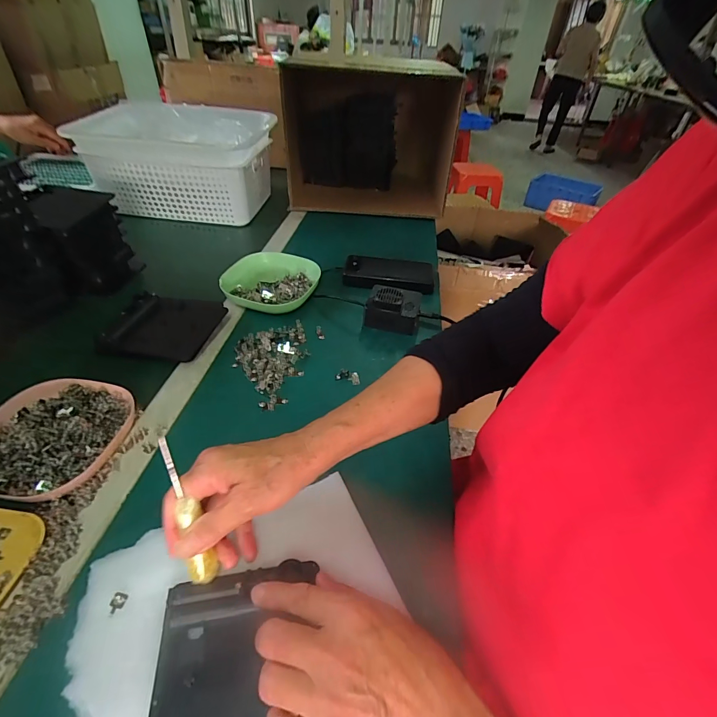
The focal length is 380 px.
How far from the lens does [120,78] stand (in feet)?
6.86

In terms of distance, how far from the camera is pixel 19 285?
48.5 centimetres

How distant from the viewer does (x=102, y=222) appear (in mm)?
588

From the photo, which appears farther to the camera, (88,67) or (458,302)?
(88,67)

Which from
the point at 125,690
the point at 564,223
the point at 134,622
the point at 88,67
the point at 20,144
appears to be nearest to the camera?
the point at 125,690

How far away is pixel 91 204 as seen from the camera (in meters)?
0.62

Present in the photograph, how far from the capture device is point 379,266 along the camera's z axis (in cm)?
64.5

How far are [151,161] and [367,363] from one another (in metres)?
0.61

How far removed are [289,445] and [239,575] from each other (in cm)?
10.2

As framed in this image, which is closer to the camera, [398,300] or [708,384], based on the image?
[708,384]

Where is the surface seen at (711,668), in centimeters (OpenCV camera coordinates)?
(13.8, 12.1, 14.7)

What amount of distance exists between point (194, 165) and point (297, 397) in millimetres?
547

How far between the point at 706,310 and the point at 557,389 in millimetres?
84

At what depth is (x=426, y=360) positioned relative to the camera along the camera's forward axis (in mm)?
336

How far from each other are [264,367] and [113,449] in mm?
181

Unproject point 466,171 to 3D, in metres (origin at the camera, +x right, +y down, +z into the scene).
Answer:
(0.603, -1.040, 2.099)

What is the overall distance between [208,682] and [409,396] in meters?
0.24

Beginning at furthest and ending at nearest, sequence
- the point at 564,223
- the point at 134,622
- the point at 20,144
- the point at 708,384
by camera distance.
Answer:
the point at 564,223 > the point at 20,144 > the point at 134,622 > the point at 708,384

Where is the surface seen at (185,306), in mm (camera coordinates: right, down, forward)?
(-244, -74, 533)

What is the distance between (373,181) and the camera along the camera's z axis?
3.497 feet

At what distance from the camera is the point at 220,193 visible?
76.7 cm

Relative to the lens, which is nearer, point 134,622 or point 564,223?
point 134,622

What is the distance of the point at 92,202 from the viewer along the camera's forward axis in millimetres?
615
